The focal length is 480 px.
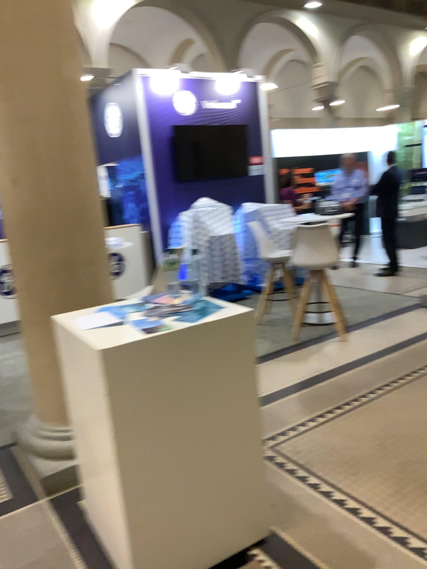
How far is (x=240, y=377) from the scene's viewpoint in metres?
1.78

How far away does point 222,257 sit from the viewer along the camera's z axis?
79.6 inches

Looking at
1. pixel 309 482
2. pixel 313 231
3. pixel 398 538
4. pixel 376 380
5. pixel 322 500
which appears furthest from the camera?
pixel 313 231

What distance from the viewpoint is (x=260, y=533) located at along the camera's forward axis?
195cm

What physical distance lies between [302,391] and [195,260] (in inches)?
68.4

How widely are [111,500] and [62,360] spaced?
581mm

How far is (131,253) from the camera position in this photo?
2621mm

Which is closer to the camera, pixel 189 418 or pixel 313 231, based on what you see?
pixel 189 418

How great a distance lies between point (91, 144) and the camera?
2.42 m

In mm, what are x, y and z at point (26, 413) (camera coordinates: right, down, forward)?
(-1283, 934, 3295)

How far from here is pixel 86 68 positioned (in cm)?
238

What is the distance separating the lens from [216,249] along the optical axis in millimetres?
2012

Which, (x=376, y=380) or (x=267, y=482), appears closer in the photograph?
(x=267, y=482)

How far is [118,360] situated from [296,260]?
9.73 feet

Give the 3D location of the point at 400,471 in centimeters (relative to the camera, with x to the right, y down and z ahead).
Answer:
(93, 95, 236)

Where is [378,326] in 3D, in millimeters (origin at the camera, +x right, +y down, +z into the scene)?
(1573, 461, 4535)

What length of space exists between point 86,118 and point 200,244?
3.12 ft

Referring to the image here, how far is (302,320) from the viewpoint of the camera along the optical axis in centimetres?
463

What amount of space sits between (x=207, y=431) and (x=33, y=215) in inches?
54.3

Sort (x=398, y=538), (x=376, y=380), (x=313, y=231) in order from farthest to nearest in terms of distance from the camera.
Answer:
1. (x=313, y=231)
2. (x=376, y=380)
3. (x=398, y=538)

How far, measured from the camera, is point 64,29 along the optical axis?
231 cm

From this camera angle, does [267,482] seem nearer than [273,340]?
Yes

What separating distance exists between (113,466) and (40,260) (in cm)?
123
